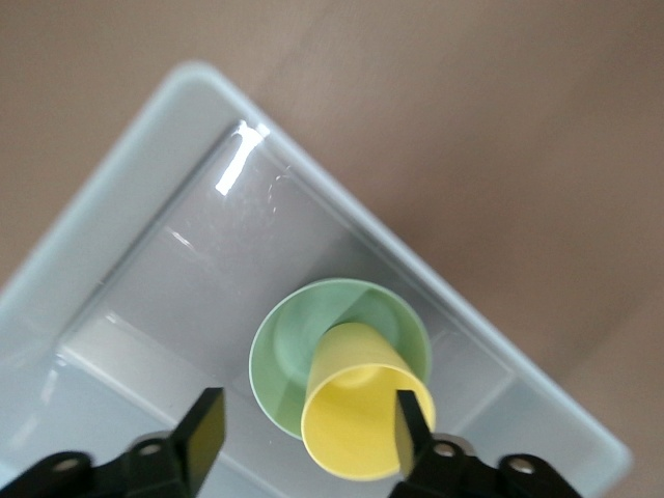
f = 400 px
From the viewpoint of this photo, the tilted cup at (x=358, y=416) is 273 mm away.
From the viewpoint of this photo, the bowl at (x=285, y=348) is 310 mm away.
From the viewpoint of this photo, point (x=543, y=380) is 217 mm away.
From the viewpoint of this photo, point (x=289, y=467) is 336 mm away.
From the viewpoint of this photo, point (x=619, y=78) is 282 mm away.
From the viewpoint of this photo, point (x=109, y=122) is 268 mm away.
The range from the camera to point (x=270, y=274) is 297 mm.
